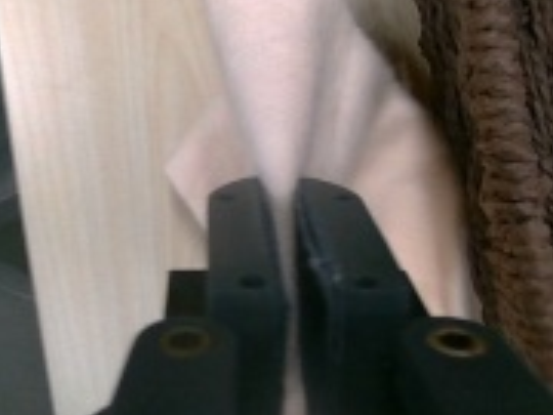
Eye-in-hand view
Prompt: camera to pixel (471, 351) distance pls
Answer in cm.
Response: I'd estimate 7.1 centimeters.

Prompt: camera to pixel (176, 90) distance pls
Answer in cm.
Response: I'd estimate 25.3 centimeters.

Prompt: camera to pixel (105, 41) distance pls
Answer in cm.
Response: I'd estimate 25.8 centimeters.

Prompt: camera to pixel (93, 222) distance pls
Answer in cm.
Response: I'd estimate 25.7 centimeters.

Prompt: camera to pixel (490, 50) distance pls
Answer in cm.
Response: I'd estimate 12.7 centimeters.

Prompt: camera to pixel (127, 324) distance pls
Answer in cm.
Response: I'd estimate 25.4 centimeters.

